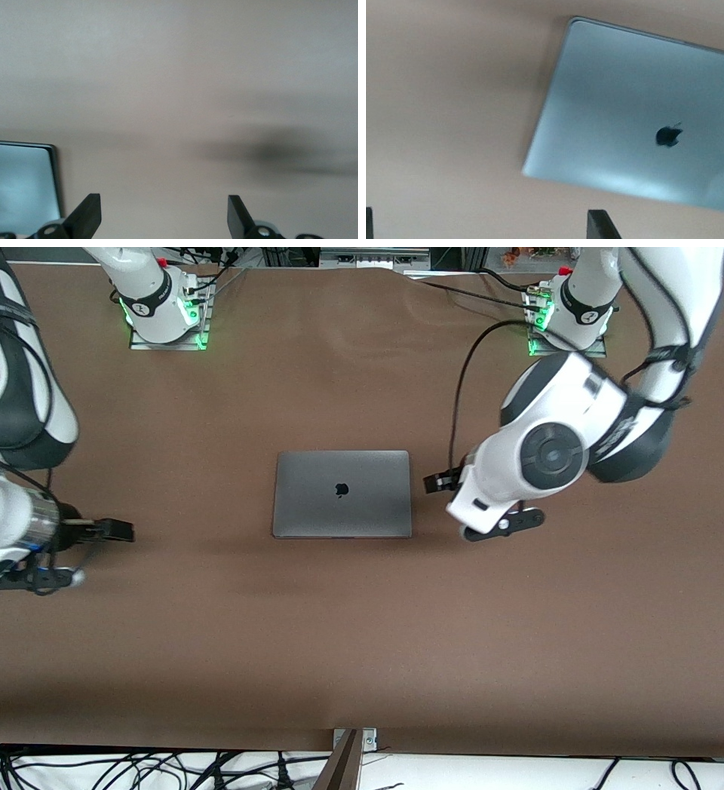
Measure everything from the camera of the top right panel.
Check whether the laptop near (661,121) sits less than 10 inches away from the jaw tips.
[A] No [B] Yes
[A] No
